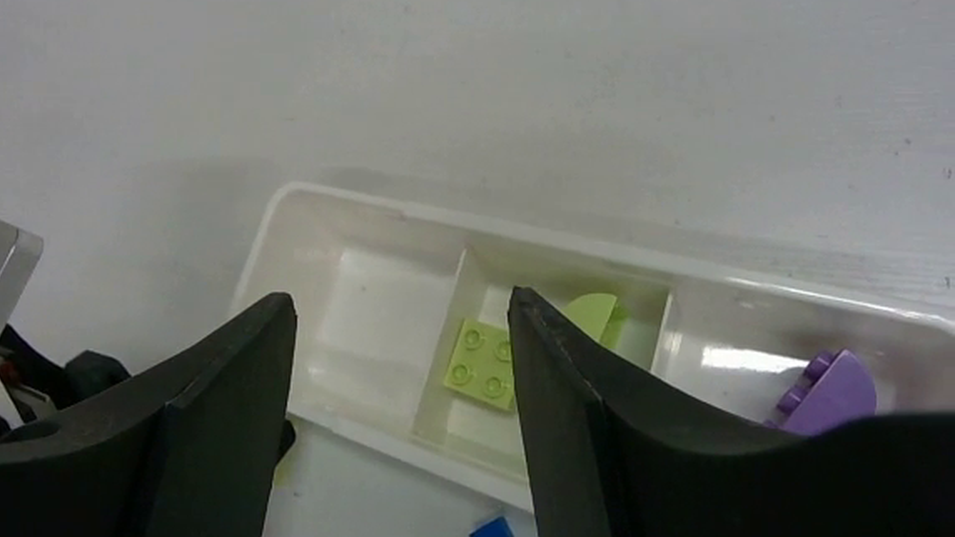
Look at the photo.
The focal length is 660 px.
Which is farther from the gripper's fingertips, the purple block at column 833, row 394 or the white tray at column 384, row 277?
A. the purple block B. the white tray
B

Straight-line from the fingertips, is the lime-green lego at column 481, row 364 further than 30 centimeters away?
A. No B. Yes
A

